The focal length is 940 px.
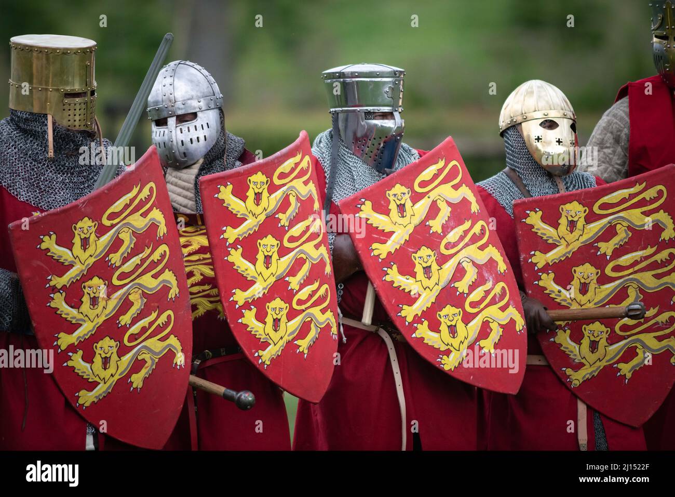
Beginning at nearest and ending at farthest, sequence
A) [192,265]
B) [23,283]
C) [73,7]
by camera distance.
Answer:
[23,283] < [192,265] < [73,7]

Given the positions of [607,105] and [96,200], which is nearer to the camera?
[96,200]

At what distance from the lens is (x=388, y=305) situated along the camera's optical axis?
3.67 meters

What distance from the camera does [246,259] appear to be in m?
3.39

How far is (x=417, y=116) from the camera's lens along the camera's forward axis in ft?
37.3

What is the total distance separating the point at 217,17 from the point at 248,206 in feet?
28.8

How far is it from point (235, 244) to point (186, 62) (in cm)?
108

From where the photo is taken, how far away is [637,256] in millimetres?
4031

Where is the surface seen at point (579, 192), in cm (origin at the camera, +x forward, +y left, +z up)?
(404, -104, 24)

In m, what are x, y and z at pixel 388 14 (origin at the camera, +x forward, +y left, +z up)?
(11.92, -0.65, 2.97)

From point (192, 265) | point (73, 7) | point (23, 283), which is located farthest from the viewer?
point (73, 7)

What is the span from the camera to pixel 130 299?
3.30 m

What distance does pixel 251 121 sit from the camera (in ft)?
35.1

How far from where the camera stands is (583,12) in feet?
40.4

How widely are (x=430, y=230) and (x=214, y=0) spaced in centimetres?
870

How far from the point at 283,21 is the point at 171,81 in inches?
347

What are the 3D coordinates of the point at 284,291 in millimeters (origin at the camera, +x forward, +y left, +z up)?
(3490, 196, -161)

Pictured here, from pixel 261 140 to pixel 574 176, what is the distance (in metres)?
6.41

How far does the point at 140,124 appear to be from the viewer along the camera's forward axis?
985 centimetres

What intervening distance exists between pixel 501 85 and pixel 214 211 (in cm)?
905

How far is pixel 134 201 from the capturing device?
3309 millimetres

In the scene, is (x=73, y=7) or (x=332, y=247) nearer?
(x=332, y=247)

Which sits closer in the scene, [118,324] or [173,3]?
[118,324]
